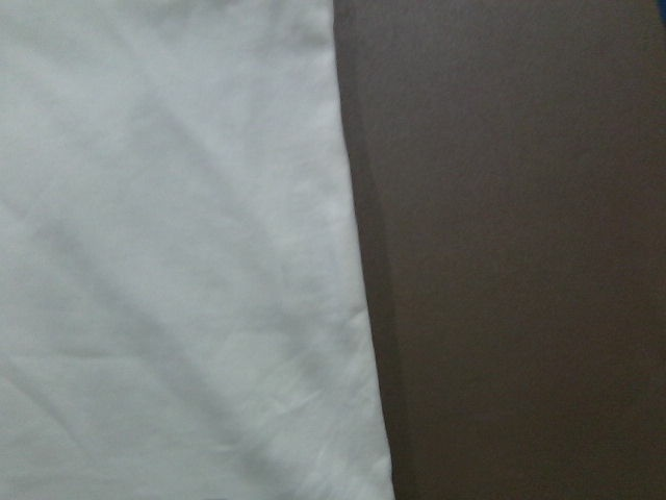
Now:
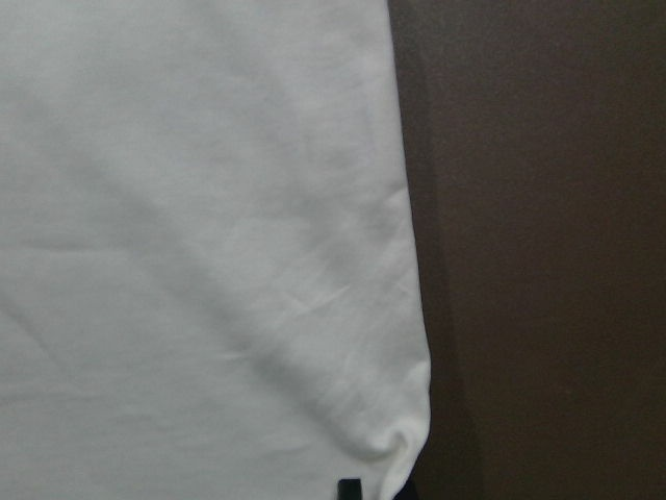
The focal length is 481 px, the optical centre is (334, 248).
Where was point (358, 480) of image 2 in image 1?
out of view
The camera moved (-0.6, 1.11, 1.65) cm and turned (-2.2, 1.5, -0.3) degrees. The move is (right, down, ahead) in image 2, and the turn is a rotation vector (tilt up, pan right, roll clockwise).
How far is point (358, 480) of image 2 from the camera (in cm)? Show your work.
Same point in image 1: out of view, so can't triangulate
Depth by eye ≈ 15.8 cm
